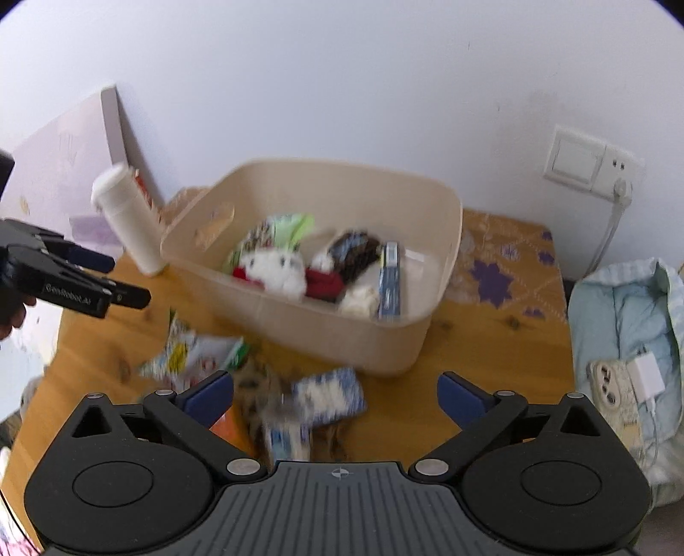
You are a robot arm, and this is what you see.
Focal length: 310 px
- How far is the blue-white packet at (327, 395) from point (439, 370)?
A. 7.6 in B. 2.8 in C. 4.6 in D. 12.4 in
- C
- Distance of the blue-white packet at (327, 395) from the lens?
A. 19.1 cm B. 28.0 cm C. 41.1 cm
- B
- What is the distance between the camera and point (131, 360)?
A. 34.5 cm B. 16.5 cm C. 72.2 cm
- A
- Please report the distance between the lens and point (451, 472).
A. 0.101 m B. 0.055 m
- B
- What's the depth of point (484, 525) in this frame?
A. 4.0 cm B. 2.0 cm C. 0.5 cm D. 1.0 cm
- A
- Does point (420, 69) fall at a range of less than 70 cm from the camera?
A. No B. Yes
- B
